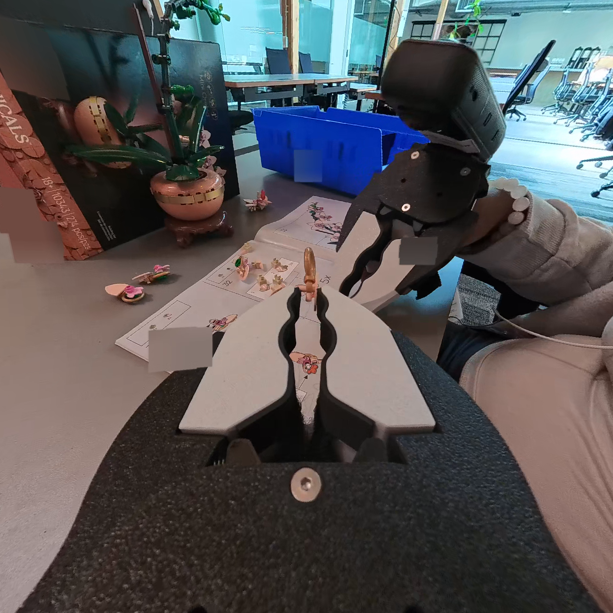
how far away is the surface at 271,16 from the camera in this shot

4.154 meters

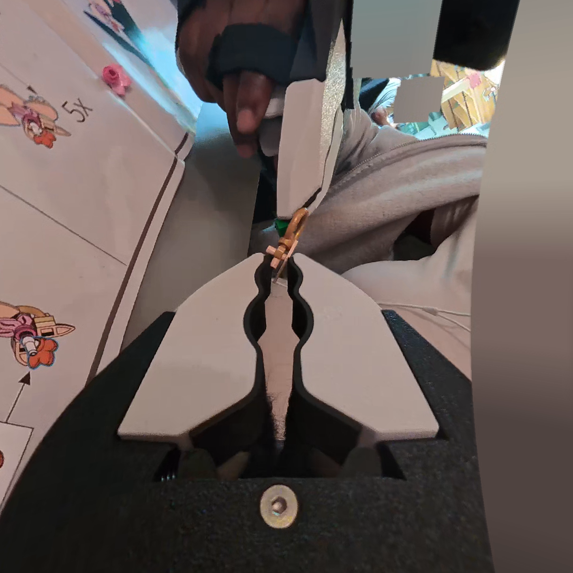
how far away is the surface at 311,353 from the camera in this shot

0.081 meters

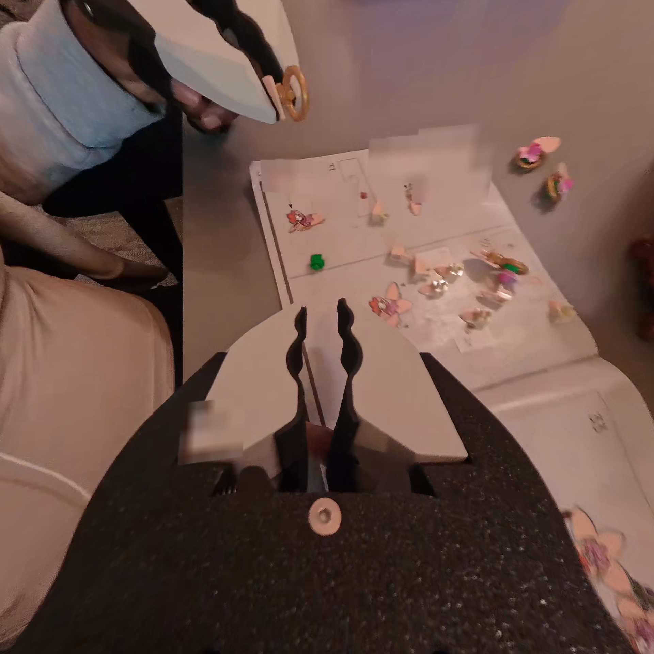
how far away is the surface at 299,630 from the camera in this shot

0.038 meters

